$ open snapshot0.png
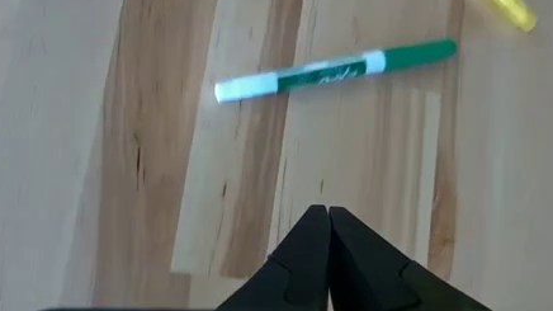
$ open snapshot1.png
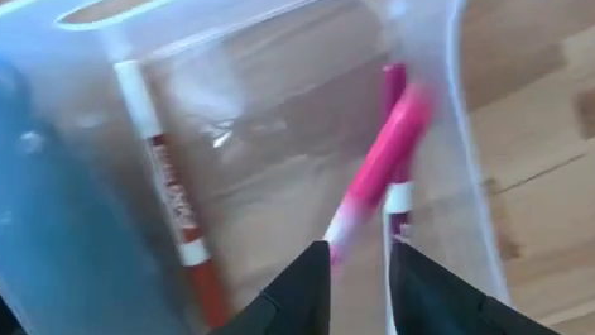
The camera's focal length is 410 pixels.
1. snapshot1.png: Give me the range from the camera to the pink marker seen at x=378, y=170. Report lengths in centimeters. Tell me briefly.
Looks like 15.2 cm.
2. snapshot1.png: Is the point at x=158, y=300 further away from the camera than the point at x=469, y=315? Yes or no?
yes
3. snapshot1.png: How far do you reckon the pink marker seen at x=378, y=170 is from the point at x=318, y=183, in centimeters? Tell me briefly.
Straight line: 3.7 cm.
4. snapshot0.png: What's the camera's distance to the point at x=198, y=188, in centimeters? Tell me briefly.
19.7 cm.
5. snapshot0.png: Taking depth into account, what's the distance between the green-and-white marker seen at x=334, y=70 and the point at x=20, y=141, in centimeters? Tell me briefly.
Estimated: 14.9 cm.
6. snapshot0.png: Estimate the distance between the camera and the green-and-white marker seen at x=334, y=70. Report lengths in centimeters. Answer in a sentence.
I'd estimate 21.0 cm.
